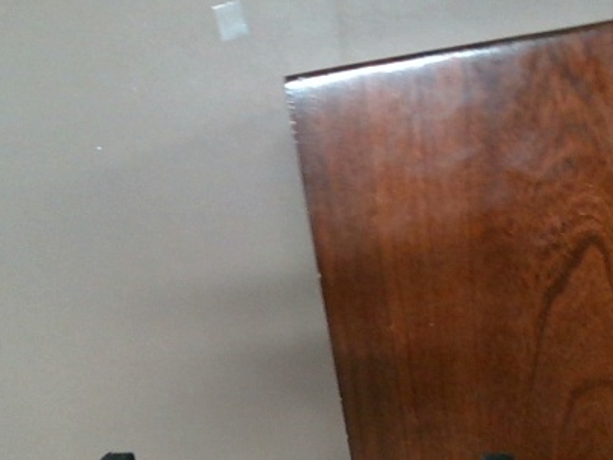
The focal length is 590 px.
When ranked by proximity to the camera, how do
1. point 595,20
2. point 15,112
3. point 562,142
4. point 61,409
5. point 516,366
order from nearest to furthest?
1. point 562,142
2. point 516,366
3. point 595,20
4. point 15,112
5. point 61,409

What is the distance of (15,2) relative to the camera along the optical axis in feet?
1.740

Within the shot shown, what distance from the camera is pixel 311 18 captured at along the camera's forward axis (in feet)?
1.695

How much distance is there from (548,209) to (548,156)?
0.029m

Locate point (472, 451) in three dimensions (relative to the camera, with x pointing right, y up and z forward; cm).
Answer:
(10.3, -13.7, 35.1)

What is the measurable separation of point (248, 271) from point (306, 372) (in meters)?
0.115

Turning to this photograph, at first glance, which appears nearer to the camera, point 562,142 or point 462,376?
point 562,142

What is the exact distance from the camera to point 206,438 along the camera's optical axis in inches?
23.03

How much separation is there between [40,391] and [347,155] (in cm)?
44.3

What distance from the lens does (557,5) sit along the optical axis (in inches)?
19.72

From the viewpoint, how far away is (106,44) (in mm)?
531

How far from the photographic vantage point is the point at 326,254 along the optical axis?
33.5cm

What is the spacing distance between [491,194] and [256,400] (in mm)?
349

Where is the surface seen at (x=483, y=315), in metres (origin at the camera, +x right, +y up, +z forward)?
(0.103, -0.050, 0.336)

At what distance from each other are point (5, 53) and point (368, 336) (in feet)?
1.386

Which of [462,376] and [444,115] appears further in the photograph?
[462,376]

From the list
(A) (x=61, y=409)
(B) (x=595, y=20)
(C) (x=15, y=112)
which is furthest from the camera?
(A) (x=61, y=409)

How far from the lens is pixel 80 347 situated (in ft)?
1.898

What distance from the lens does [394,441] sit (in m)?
0.352

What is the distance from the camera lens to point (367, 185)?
0.328m

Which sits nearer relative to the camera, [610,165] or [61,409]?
[610,165]

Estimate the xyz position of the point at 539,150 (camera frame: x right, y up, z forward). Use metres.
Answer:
(0.128, 0.043, 0.319)

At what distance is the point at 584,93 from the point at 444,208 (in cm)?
9.6
